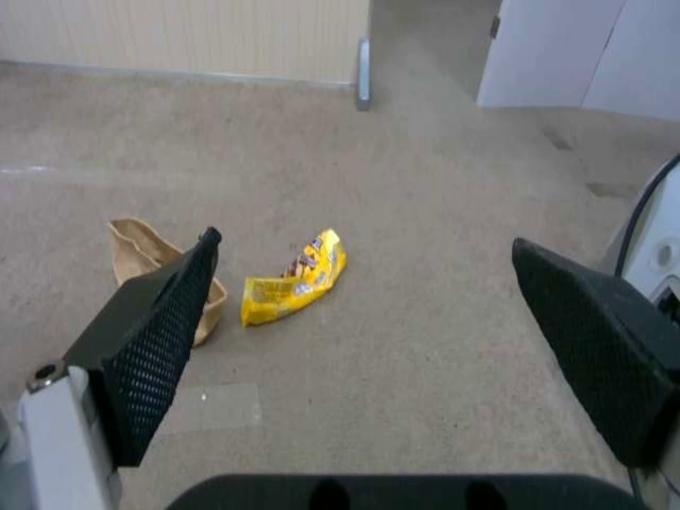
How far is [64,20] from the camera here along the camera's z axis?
925mm

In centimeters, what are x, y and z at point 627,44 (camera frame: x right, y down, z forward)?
(90.7, -51.0, 109.4)

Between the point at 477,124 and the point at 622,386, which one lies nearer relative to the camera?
the point at 622,386

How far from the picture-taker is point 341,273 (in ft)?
1.958

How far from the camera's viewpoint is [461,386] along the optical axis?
486 mm

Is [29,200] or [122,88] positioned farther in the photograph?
[122,88]

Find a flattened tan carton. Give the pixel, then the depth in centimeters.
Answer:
[142, 251], 50.4 centimeters

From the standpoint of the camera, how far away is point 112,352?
2.93 inches

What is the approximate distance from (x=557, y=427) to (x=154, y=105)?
1.004 metres

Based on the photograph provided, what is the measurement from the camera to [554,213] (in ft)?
2.556

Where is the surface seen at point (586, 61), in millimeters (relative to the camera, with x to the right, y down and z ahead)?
(798, -478, 1119)

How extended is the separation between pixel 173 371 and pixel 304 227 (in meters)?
0.572

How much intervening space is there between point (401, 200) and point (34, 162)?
75.8cm

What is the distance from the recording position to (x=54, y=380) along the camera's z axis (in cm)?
6.8

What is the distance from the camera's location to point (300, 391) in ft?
1.502

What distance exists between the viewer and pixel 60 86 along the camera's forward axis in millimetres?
914

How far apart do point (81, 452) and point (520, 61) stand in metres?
1.272

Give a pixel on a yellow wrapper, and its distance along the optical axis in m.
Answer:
(295, 278), 0.535 m

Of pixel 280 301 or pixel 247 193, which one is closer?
pixel 280 301
